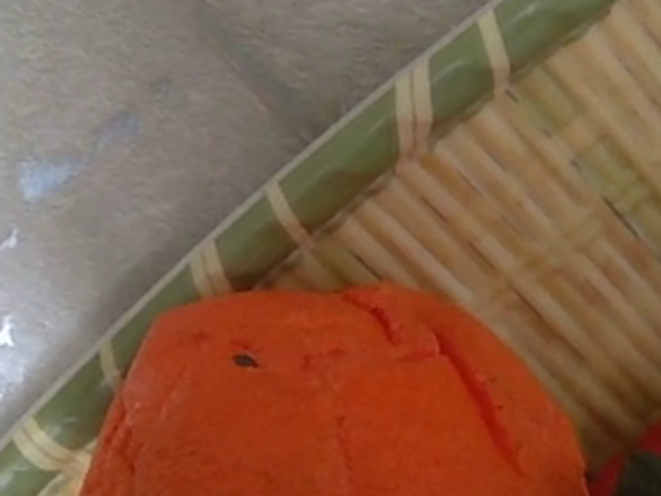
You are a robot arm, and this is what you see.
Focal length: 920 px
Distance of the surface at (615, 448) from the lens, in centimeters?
Depth: 14.1cm.
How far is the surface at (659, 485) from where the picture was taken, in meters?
Looks like 0.087m.
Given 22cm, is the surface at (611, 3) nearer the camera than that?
yes
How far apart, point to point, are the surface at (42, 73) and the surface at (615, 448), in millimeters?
The distance is about 99mm.
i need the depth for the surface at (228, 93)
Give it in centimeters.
It's about 12.2cm away.
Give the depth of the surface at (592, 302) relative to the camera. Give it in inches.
The surface at (592, 302) sits about 5.2in away.
